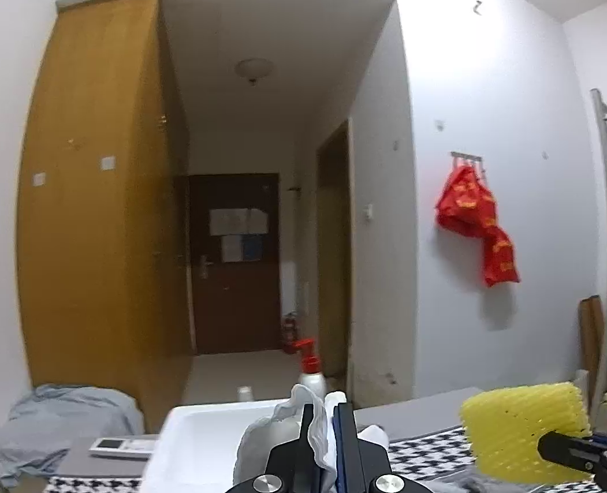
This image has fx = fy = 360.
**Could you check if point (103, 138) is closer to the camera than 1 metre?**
no

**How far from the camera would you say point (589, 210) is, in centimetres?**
189.5 centimetres

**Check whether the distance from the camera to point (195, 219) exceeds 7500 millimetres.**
no

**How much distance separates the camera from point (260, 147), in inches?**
161.0 inches

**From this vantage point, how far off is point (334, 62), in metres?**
2.463 metres

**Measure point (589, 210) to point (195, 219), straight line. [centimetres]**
375.6 centimetres

